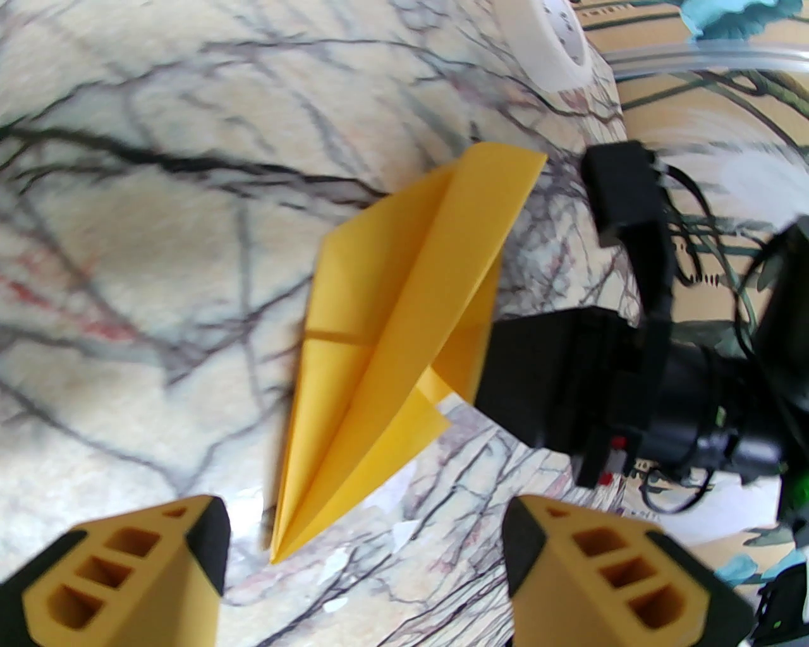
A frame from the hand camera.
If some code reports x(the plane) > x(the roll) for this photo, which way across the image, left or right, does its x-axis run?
left
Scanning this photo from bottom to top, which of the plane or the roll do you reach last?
the roll
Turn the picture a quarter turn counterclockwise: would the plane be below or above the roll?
below
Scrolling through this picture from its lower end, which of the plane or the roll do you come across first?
the plane
